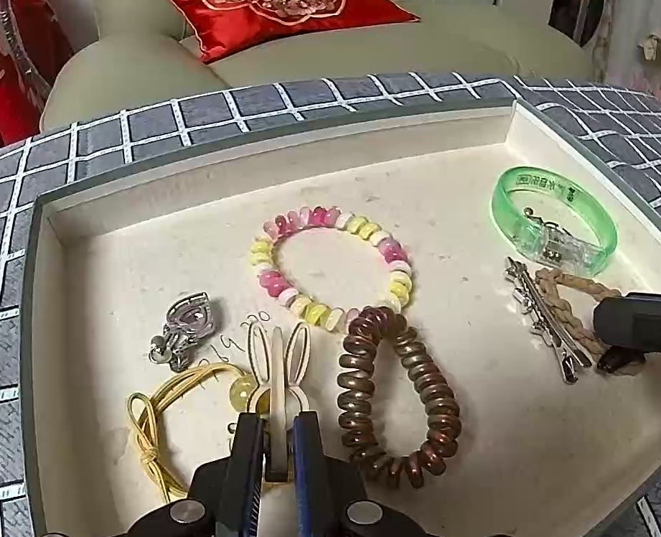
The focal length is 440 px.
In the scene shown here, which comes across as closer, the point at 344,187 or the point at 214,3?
the point at 344,187

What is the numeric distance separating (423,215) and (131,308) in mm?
144

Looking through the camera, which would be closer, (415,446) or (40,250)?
(415,446)

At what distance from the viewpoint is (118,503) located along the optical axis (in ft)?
0.379

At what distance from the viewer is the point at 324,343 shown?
16.3 cm

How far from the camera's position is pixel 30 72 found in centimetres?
53.4

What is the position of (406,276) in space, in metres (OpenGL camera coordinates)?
(0.032, -0.003, -0.183)

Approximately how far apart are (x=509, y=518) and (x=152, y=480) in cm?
11.9

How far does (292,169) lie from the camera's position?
22.7 cm

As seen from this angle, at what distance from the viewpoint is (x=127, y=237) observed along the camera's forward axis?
0.652ft

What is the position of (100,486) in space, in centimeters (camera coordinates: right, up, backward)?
(-7.5, -7.1, -11.8)

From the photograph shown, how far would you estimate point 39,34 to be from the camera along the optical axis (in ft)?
2.724

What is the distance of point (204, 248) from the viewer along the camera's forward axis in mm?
195

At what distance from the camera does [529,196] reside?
24.1 cm

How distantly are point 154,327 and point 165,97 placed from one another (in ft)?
1.316

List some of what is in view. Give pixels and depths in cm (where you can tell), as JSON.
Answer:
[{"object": "rabbit-ear hair clip", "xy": [280, 367], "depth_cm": 13.8}, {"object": "brown coil tie", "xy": [391, 396]}, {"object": "cream tray", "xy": [47, 324], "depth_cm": 14.2}]
